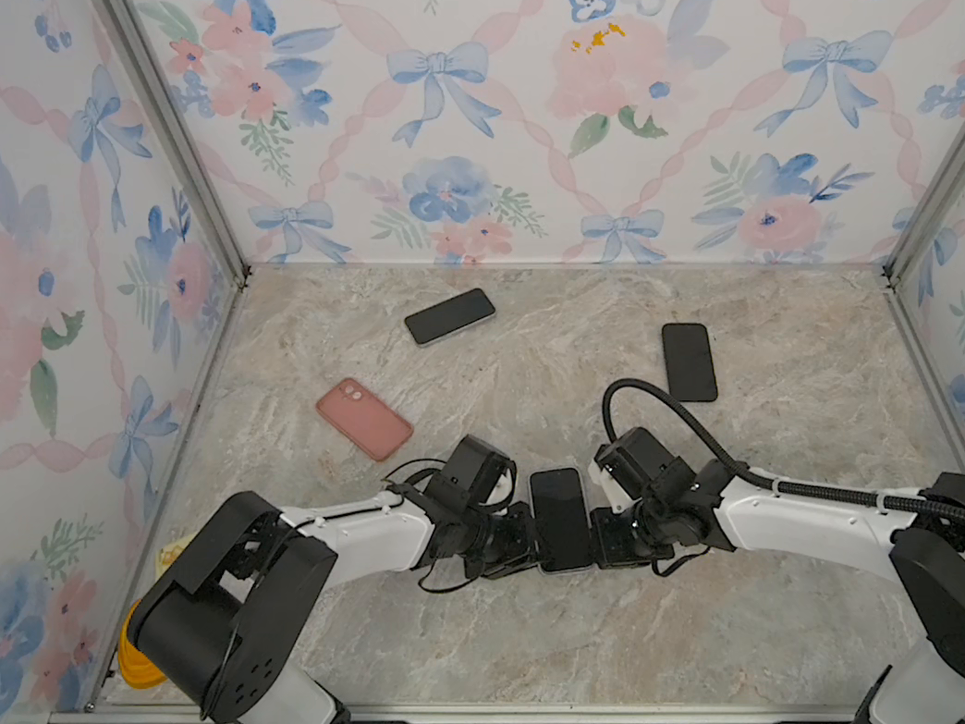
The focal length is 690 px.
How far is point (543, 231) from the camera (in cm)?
121.5
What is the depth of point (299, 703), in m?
0.59
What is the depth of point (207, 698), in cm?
43.7
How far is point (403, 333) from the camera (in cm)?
114.4
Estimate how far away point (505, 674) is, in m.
0.82
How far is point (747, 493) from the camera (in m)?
0.63
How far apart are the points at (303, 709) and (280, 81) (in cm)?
81.3
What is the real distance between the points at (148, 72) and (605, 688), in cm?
99.5
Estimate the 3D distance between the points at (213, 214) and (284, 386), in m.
0.32
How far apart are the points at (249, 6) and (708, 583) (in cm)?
96.0
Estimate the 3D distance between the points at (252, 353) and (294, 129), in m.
0.36
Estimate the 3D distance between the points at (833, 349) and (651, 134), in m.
0.46
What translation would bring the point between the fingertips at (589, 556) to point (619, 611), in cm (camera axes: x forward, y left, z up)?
-2.3, -3.6, -6.2
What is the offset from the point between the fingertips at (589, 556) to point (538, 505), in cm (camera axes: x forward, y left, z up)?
5.6, 6.5, 5.2
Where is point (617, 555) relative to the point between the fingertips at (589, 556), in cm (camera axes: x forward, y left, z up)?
-9.8, -2.4, 3.2
